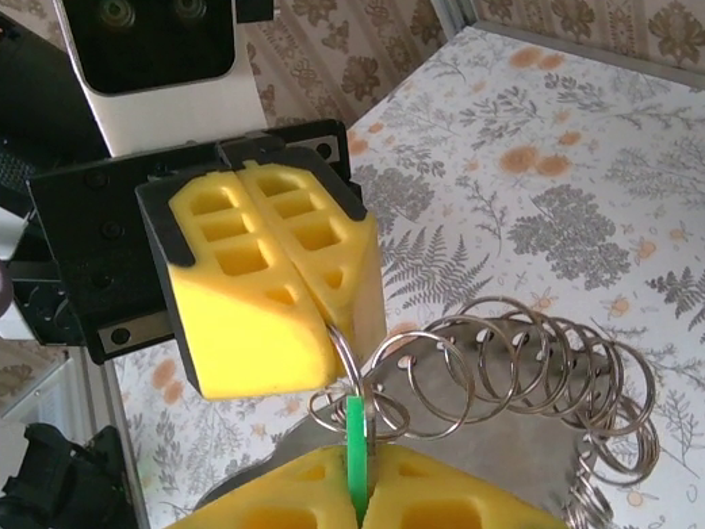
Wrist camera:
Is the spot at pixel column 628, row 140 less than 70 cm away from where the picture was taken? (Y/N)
Y
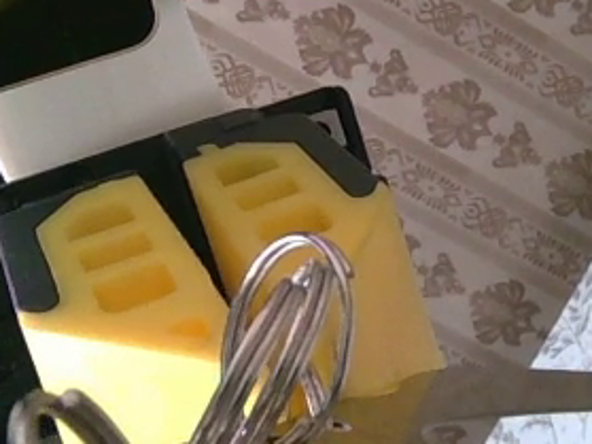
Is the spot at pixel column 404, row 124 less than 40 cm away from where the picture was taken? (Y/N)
N
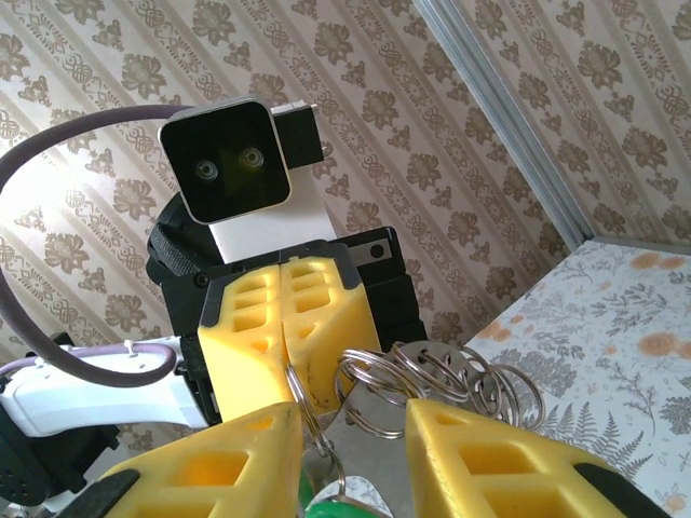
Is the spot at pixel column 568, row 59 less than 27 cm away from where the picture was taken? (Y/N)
N
